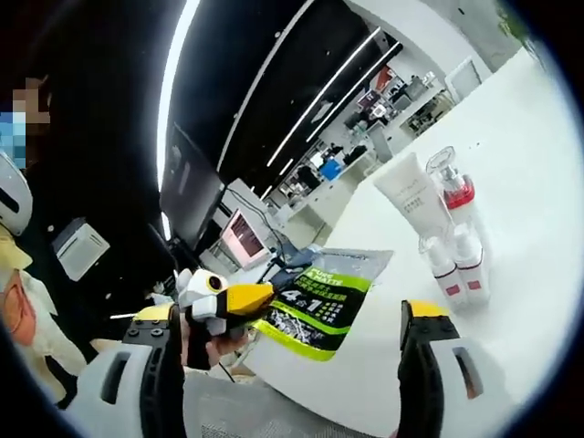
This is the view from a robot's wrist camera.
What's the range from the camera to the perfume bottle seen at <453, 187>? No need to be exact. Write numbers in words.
fourteen centimetres
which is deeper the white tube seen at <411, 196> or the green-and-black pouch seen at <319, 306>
the white tube
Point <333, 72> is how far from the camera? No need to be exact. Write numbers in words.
three hundred fifty-eight centimetres
